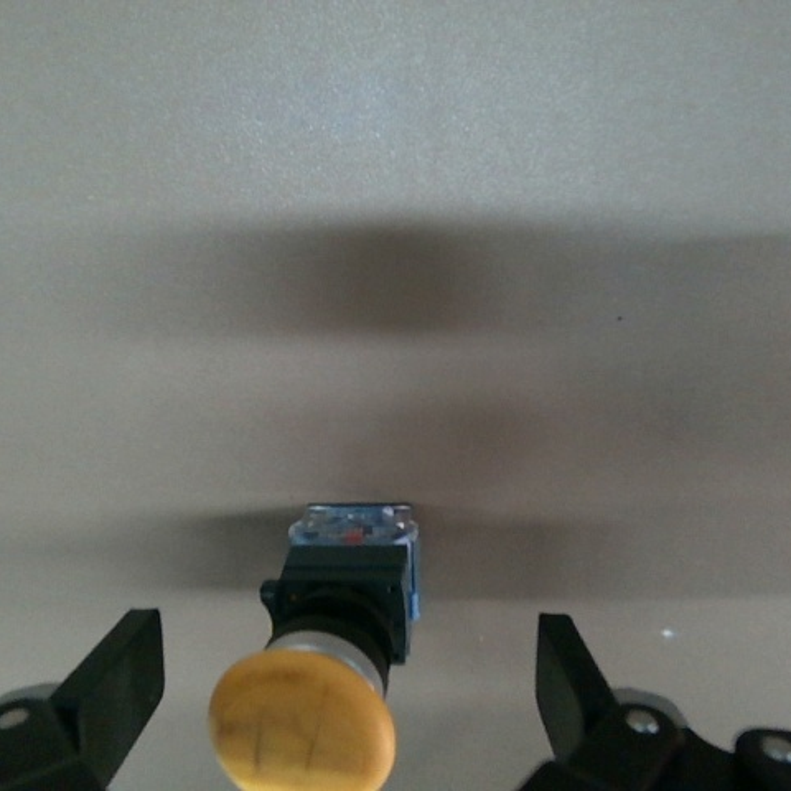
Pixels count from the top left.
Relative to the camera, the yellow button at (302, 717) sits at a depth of 12.1 cm.
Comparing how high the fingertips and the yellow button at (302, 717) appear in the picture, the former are higher.
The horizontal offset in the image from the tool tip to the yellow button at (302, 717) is 0.8 cm to the left.
